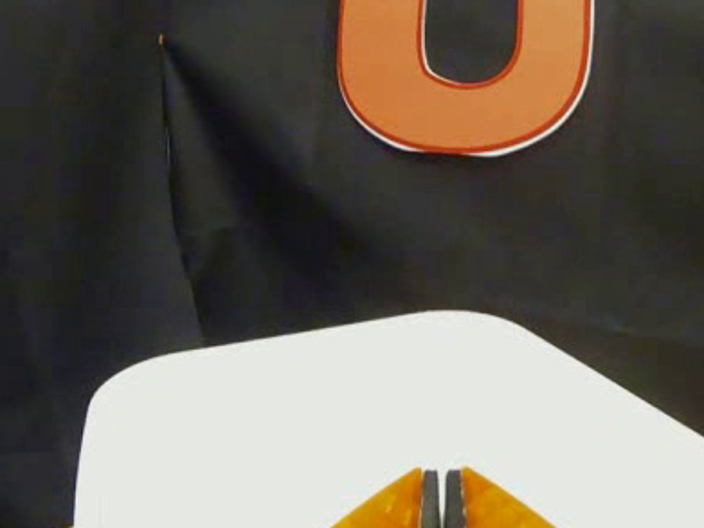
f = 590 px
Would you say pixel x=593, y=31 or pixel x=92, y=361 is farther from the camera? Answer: Pixel x=92, y=361
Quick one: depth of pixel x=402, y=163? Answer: About 55.9 cm
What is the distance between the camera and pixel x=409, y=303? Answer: About 60.7 cm
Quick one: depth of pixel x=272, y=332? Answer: About 78.3 cm
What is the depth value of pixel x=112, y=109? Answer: About 68.8 cm
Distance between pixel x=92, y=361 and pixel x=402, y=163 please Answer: About 55.0 cm
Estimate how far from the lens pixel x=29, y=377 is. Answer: About 73.1 cm
